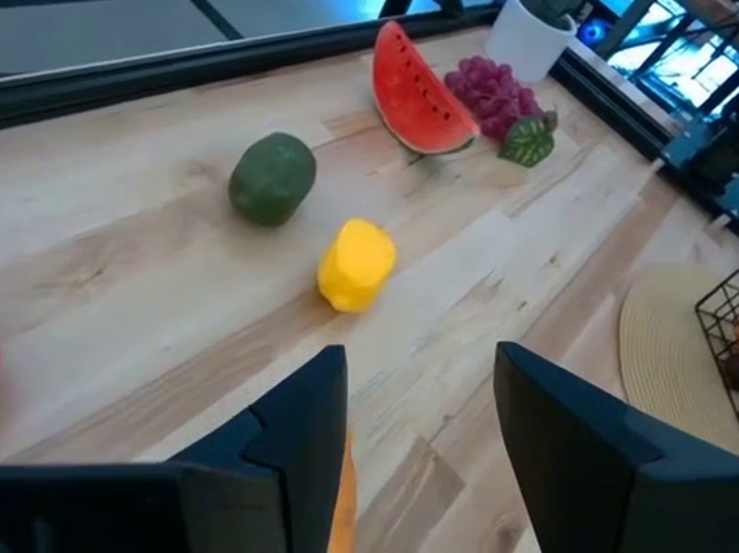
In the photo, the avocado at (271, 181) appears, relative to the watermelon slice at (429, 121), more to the left.
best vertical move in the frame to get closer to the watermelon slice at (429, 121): up
